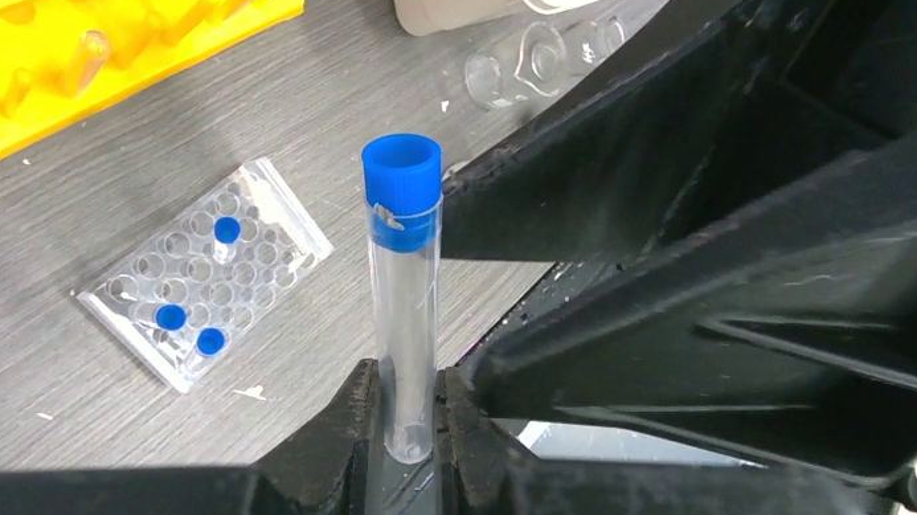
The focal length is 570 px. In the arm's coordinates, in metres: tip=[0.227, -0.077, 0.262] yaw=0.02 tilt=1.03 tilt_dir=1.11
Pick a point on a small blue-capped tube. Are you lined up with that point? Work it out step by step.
Small blue-capped tube: at (400, 155)
Spot straight below the gripper: (404, 373)
Gap right in the picture ≈ -0.035 m
Gap up in the picture ≈ 0.043 m
Picture right, in the arm's axes = (cos(yaw), sin(yaw)) = (cos(0.02), sin(0.02)) = (1.000, 0.020)
Picture up, in the arm's axes = (-sin(yaw), cos(yaw)) = (-0.020, 1.000)
Move = gap right × picture right + gap up × picture up = -0.035 × (1.000, 0.020) + 0.043 × (-0.020, 1.000) = (-0.036, 0.042) m
Goal = tip + move = (0.227, -0.077) + (-0.036, 0.042) = (0.191, -0.035) m
Distance to move = √((-0.036)² + 0.042²) = 0.055 m
Lined up (within 0.02 m)? 0.055 ≥ 0.02, so no
